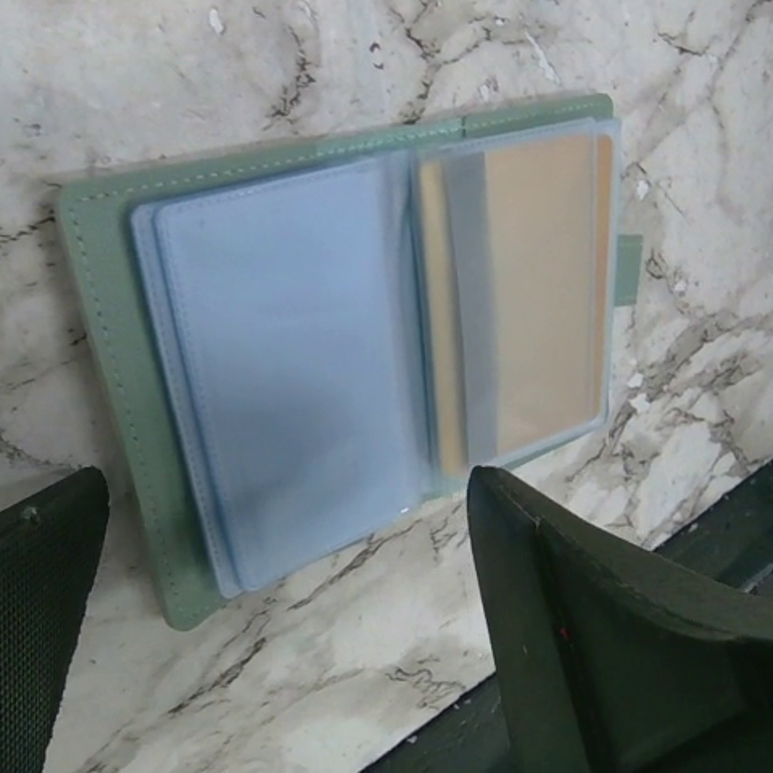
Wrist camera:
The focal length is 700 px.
Verify: TCP axis passes within 3 cm of the sage-green wallet. Yes or no?
Answer:
No
If the gripper moves 2 cm in the direction it points, is it still short of the sage-green wallet, or not? Yes or no?
Answer:
Yes
